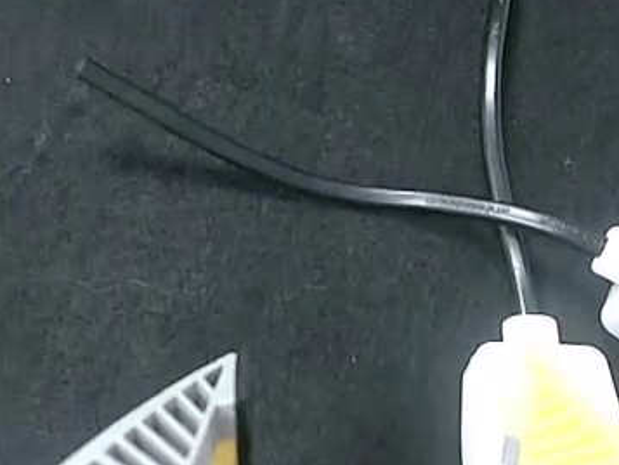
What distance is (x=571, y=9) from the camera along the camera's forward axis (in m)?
0.220

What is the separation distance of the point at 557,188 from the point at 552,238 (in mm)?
14

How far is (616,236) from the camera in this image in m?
0.177

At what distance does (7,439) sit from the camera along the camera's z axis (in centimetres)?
16.9

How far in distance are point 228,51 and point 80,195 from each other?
0.055 m

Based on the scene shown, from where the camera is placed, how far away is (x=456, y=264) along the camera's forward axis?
19.0 centimetres

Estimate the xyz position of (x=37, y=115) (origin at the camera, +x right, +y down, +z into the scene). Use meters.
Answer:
(-0.069, -0.030, 0.198)

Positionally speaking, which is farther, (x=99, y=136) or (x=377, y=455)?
(x=99, y=136)

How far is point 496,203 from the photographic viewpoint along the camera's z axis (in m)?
0.188

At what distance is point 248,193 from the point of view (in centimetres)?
19.4

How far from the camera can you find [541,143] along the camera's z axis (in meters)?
0.204

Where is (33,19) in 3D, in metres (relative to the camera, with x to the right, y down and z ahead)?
(-0.073, -0.056, 0.209)

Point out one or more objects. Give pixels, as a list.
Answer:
- black cable (321, 183)

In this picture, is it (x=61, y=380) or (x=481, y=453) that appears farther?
(x=61, y=380)

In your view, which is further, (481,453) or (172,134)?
(172,134)

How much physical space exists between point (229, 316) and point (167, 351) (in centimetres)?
1.6

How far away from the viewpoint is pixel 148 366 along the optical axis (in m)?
0.176
